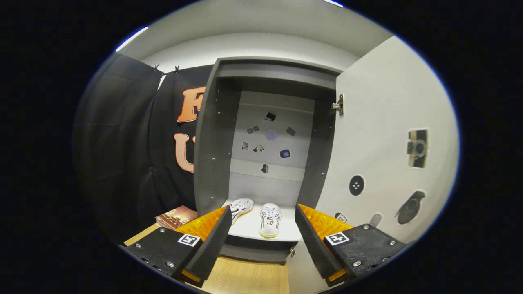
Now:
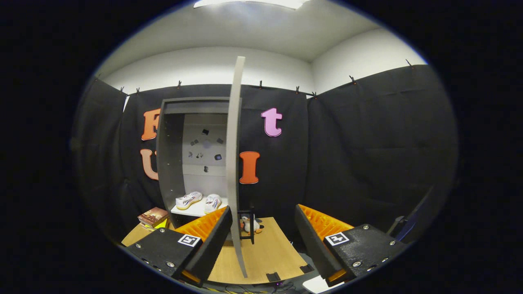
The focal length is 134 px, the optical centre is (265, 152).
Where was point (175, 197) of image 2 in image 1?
[215, 204]
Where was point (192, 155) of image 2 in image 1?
[248, 148]
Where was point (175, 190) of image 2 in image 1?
[216, 191]
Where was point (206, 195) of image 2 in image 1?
[259, 204]
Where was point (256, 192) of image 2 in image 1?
hidden
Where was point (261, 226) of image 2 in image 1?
hidden
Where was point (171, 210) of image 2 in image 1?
hidden
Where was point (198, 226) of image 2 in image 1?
on the gripper
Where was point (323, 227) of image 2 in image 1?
on the gripper
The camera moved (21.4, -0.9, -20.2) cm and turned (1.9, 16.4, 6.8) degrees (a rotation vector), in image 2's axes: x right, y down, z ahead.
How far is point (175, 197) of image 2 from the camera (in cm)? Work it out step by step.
In image 1: (215, 204)
Lens distortion: too large to triangulate
Depth ≈ 57.7 cm
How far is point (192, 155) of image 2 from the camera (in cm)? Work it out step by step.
In image 1: (248, 148)
Lens distortion: too large to triangulate
Depth ≈ 74.4 cm
